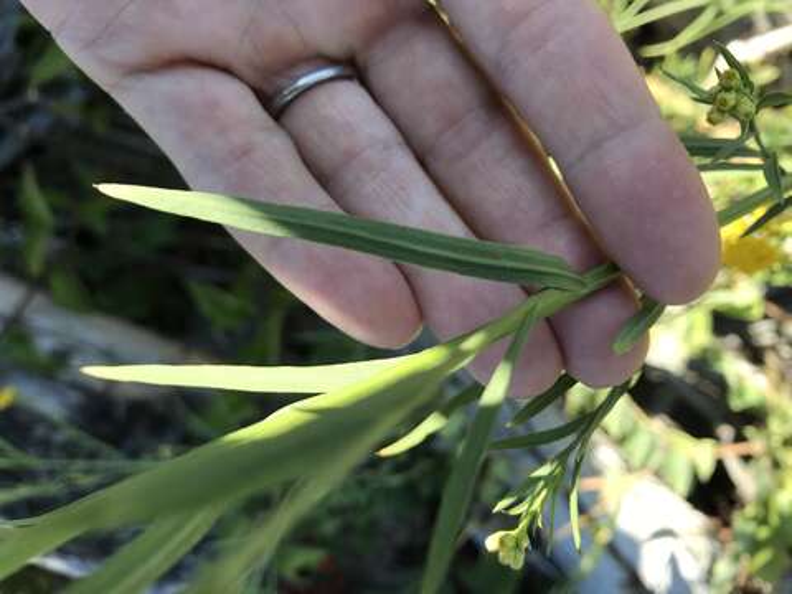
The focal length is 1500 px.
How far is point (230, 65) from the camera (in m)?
0.412
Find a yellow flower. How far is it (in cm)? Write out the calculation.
Pixel: (748, 249)
Opposite edges: (721, 235), (777, 263)
Size in pixels = √((777 − 721)² + (263 − 235)²) = 63 px
Real size ≈ 1.5 cm
Distance = focal length × real size ÷ size in pixels = 1500 × 1.5 ÷ 63 = 35.7 cm
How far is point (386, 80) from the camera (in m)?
0.404
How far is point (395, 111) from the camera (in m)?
0.401
